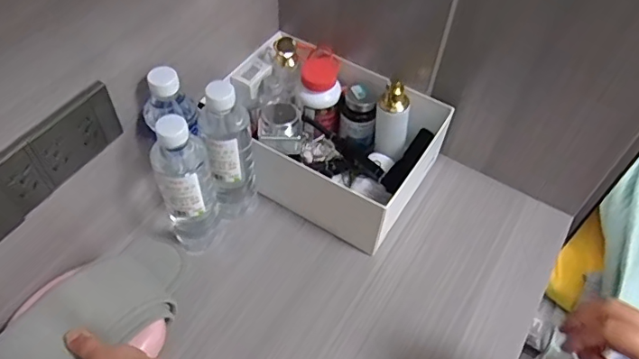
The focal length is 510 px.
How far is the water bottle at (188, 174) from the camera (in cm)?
61.1
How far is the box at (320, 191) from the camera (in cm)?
72.5
